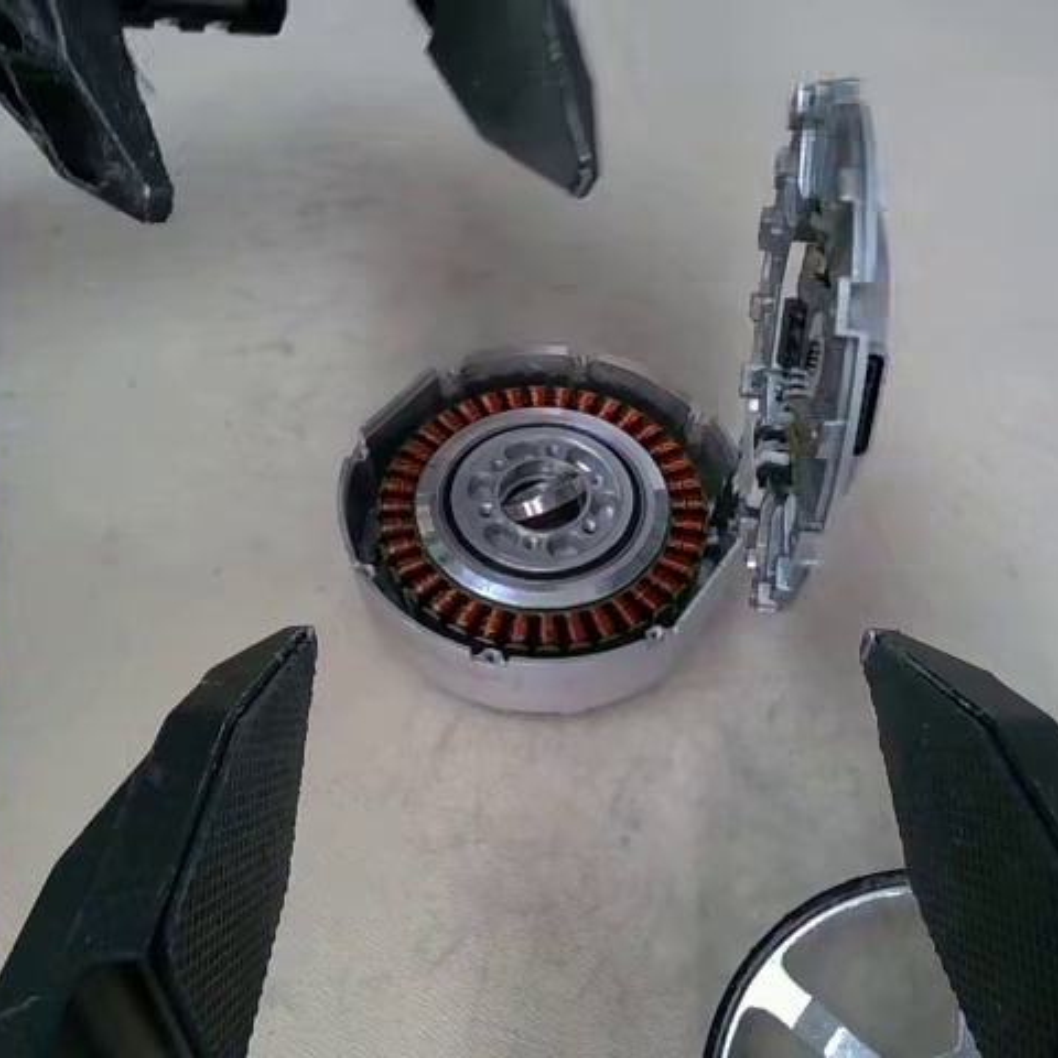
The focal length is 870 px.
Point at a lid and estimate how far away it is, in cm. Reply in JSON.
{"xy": [812, 380], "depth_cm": 13.7}
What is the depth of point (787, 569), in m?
0.148
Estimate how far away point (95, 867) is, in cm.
6.5
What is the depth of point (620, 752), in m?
0.192
